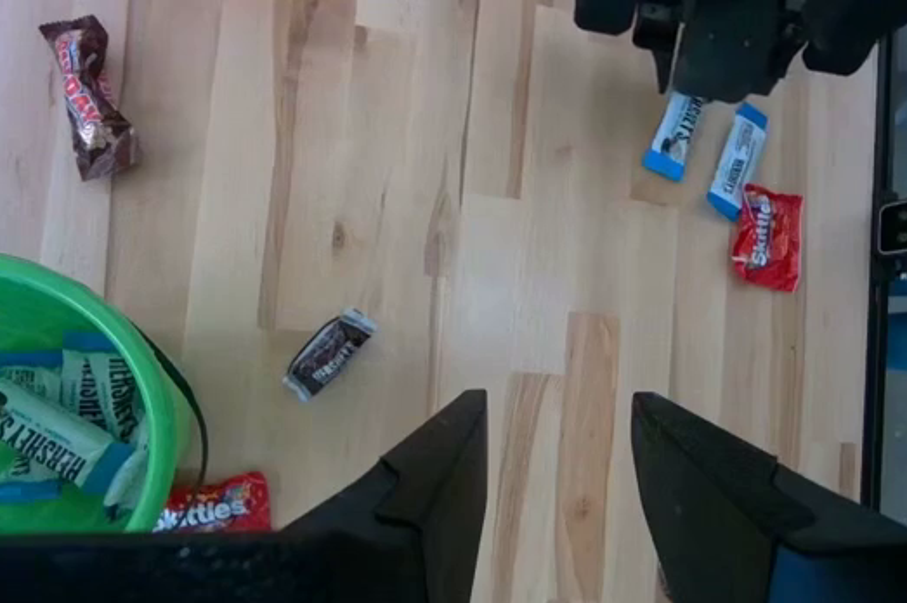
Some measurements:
- If we want the small dark sweet at pixel (103, 136) and the red packet at pixel (770, 219) less likely to touch, which way should the small dark sweet at pixel (103, 136) be nudged sideways in the picture, right or left?
- Left
- Would a person facing the camera see the red packet at pixel (770, 219) to the right of the small dark sweet at pixel (103, 136)?
- No
